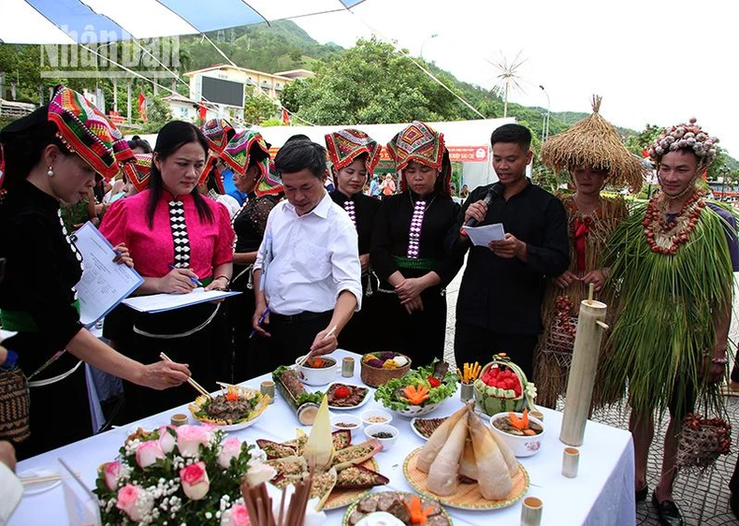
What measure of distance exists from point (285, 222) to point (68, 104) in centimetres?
110

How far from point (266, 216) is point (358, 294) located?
4.10 ft

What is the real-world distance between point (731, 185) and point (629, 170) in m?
22.9

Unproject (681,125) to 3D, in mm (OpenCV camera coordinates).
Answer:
(1547, -680, 2486)

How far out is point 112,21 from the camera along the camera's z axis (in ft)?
17.7

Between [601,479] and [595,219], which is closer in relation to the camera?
[601,479]

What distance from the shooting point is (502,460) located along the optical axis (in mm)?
1342

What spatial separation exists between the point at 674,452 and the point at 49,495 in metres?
2.72

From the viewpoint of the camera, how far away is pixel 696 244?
2.41 meters

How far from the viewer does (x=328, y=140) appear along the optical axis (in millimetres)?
3381

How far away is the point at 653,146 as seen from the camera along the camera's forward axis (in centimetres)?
260

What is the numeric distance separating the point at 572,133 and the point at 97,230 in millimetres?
2433

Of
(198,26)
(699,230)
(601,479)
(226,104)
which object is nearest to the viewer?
(601,479)

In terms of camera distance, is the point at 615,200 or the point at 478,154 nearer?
the point at 615,200

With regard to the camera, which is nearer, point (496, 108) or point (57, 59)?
point (57, 59)

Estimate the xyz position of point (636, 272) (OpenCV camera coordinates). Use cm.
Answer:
(137, 5, 256)

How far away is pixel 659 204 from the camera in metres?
2.60

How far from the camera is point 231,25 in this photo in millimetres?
5285

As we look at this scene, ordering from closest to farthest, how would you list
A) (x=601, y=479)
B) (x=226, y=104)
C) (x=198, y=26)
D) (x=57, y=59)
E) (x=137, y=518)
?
(x=137, y=518), (x=601, y=479), (x=198, y=26), (x=57, y=59), (x=226, y=104)

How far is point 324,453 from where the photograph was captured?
140 centimetres

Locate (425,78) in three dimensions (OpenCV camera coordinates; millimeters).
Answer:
(3026, -10043, 27250)

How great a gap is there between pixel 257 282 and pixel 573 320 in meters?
1.69

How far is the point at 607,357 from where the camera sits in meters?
2.63
